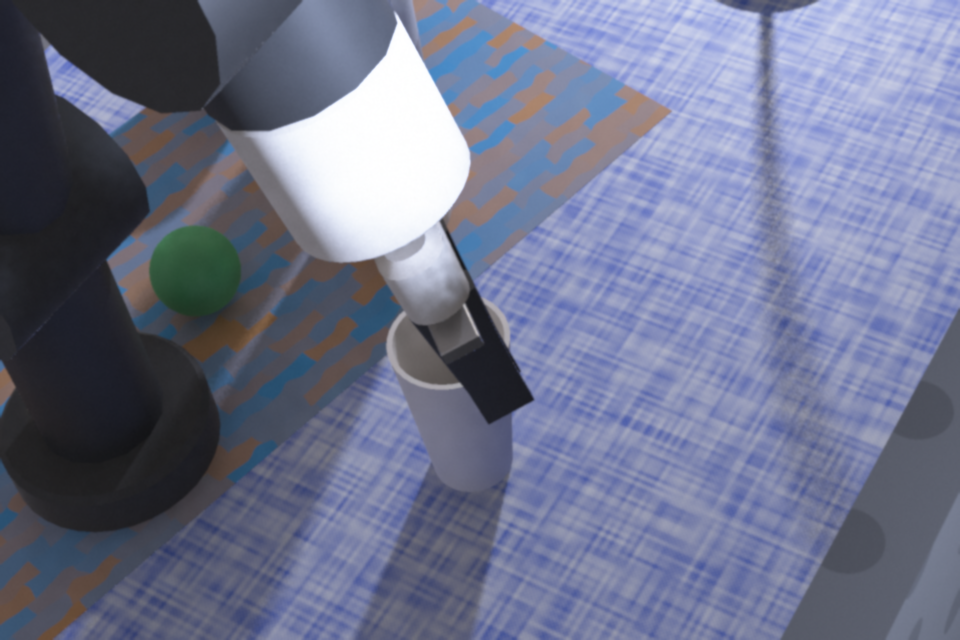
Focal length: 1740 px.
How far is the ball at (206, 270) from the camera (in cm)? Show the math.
Actual span: about 5.5 cm
Edge pixels: (149, 270), (240, 270)
Apparent span = 240 - 149 = 91 px
Distance from the camera = focal length * actual span / apparent span = 1740 * 5.5 / 91 = 105.2 cm
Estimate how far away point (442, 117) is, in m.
0.61
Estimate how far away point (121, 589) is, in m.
0.98
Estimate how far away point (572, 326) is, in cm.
105.9
